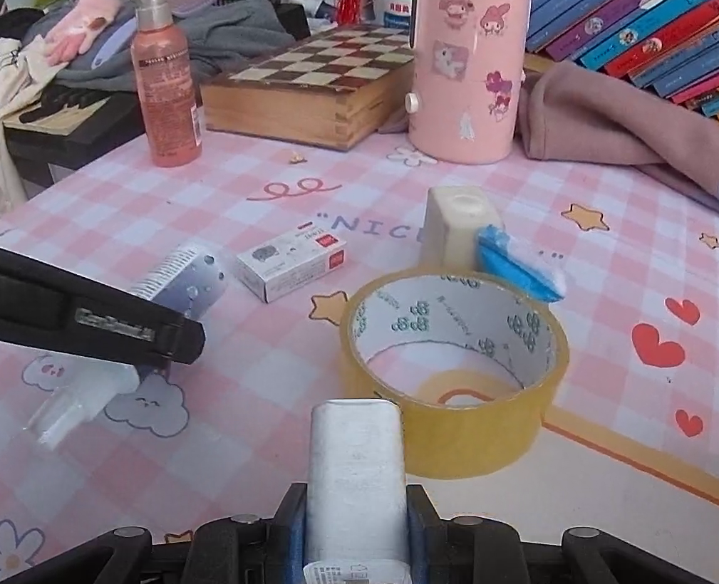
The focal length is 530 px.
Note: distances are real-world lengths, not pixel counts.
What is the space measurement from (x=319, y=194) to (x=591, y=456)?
24.3 centimetres

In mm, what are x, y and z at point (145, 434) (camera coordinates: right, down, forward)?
(-93, 59, 211)

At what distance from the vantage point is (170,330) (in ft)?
0.476

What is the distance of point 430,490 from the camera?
194mm

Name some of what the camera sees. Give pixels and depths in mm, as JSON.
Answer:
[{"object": "white charger plug", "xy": [357, 488], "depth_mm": 113}, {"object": "small white carton", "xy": [293, 264], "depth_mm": 276}, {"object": "pink cylinder", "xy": [471, 58], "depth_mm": 347}, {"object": "blue packet", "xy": [517, 268], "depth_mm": 233}, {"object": "cream block", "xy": [460, 225], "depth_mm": 242}, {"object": "yellow tape roll", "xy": [453, 367], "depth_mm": 242}]

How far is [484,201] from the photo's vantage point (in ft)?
0.848

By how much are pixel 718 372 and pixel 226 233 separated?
0.302m

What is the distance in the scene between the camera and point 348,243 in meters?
0.316

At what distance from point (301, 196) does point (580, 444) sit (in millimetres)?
238

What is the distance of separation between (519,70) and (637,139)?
0.128 meters

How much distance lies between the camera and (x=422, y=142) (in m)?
0.408

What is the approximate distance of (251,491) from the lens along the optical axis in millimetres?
192

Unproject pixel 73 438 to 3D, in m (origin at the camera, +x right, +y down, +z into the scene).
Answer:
(-0.129, 0.062, 0.208)

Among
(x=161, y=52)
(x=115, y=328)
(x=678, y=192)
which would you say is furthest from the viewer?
(x=678, y=192)

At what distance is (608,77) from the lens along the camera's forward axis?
1.419ft

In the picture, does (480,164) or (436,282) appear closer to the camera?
(436,282)

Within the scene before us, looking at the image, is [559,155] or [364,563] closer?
[364,563]

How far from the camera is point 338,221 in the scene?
0.334 metres
